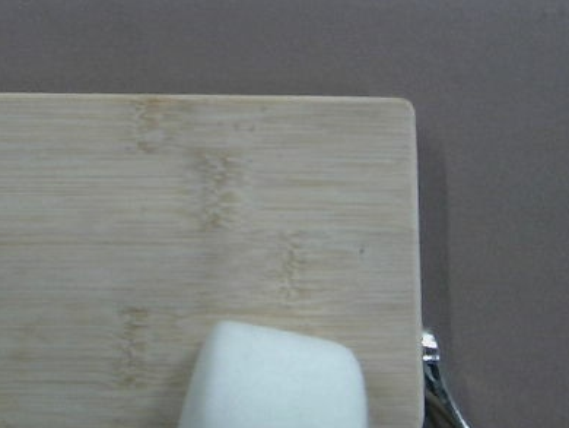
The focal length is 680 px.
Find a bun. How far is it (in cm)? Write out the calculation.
Pixel: (266, 408)
Endpoints: (183, 405), (366, 405)
Span in pixels = 366 - 183 = 183 px
Actual span ≈ 3.8 cm
Distance from the camera = focal length × actual span / span in pixels = 680 × 3.8 / 183 = 14.1 cm
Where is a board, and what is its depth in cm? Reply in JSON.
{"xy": [31, 254], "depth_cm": 16.7}
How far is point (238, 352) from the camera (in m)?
0.144
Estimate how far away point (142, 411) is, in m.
0.163
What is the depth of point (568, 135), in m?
0.190
